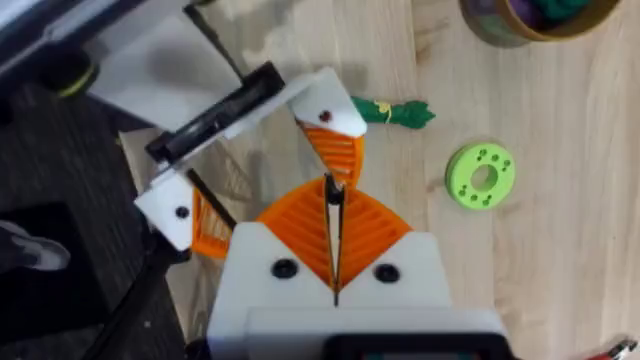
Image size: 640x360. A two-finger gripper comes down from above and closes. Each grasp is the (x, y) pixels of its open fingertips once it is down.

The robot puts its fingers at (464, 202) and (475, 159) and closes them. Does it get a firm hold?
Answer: No

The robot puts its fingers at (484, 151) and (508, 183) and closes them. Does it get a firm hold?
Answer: No

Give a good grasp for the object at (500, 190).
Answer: [[469, 214], [479, 171]]

